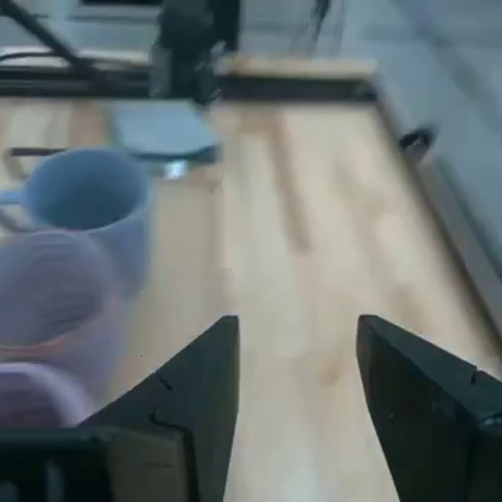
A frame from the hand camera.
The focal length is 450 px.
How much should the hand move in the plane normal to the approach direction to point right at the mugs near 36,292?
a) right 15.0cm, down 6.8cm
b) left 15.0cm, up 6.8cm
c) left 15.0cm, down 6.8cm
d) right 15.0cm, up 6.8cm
c
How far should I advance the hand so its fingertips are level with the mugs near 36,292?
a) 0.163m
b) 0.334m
a
